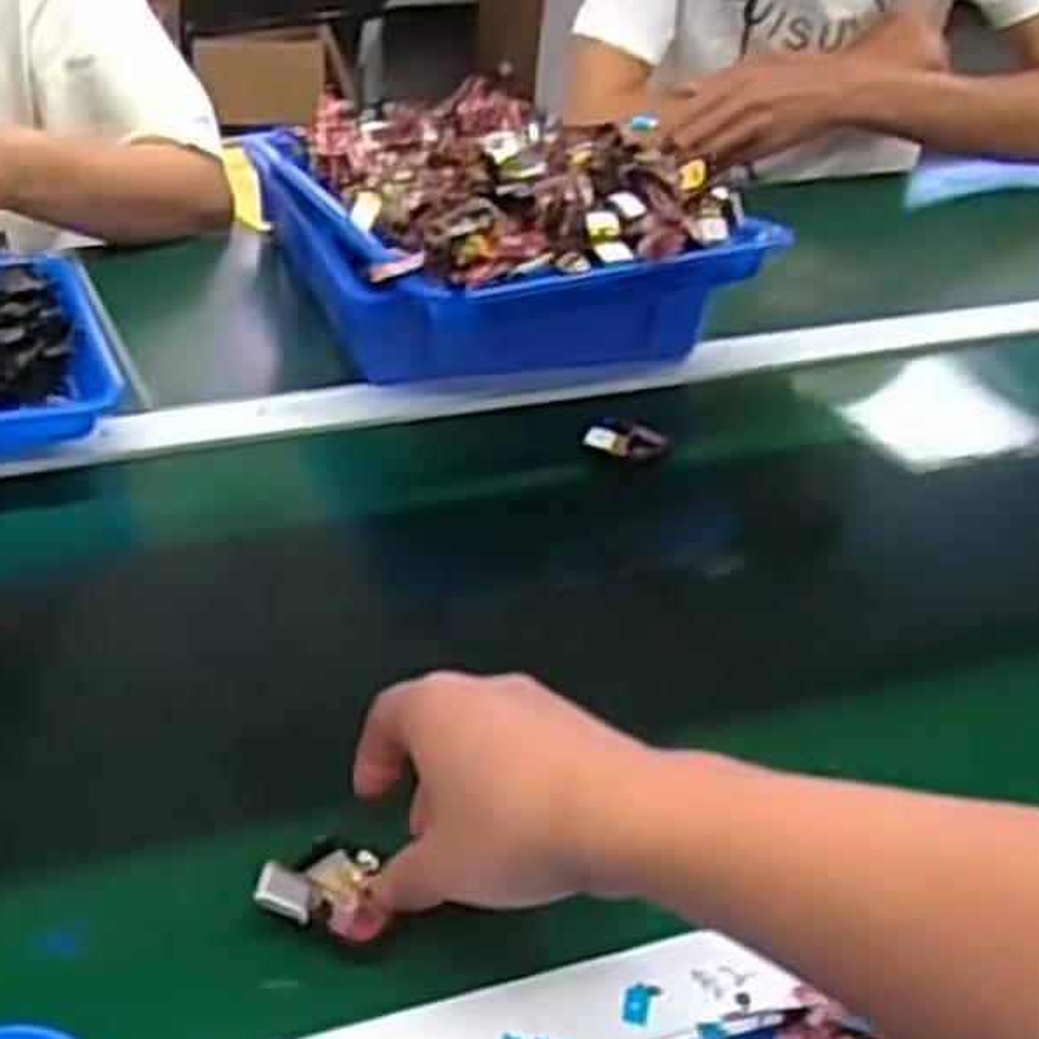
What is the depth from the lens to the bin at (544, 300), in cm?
86.8
